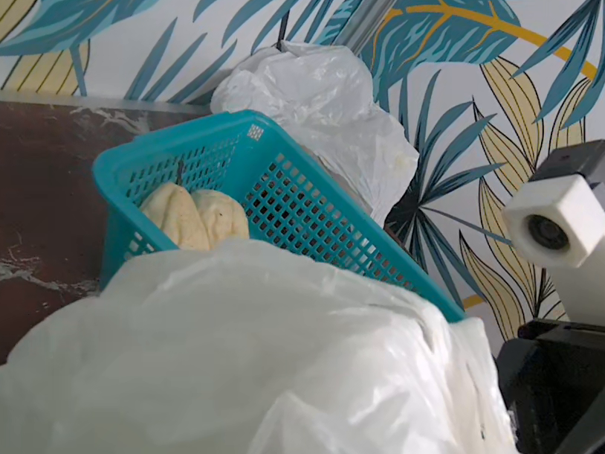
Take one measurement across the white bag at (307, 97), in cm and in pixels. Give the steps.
Actual size ≈ 28.6 cm
Endpoints: (248, 58), (415, 170)
Size in pixels = sqrt((415 - 248)^2 + (170 - 58)^2) = 201 px
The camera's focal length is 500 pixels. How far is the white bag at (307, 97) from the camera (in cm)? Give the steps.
Distance = focal length * actual size / size in pixels = 500 * 28.6 / 201 = 71.1 cm
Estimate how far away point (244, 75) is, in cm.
68.0
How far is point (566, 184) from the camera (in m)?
0.200
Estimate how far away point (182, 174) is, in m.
0.409
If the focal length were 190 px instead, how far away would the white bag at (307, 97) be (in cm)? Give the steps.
Distance = focal length * actual size / size in pixels = 190 * 28.6 / 201 = 27.0 cm
